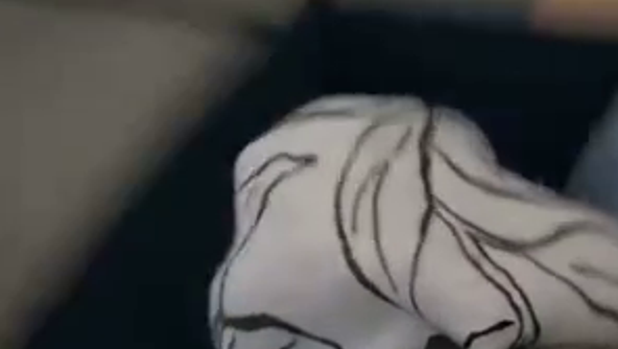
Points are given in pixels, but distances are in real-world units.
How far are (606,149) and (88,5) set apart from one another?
2148 millimetres

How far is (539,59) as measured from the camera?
0.837 ft

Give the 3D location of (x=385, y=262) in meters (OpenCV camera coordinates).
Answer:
(0.013, 0.014, 0.110)

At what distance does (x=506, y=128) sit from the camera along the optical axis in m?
0.28

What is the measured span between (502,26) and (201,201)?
5.43 inches

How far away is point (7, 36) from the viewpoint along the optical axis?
7.294 ft

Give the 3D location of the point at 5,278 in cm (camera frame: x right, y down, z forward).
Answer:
(-67.3, 24.1, 163.3)

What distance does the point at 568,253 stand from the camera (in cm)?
11.2

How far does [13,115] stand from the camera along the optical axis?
198.7 cm

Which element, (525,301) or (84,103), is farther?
(84,103)

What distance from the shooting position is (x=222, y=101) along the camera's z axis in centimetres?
29.3

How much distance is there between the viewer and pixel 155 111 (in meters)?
1.83

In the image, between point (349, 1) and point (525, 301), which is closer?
point (525, 301)

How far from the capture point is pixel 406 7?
28.7 centimetres

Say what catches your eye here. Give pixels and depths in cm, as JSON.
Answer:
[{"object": "leaf-print garment", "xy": [422, 272], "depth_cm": 10.6}]

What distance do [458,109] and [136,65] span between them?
1.77 metres
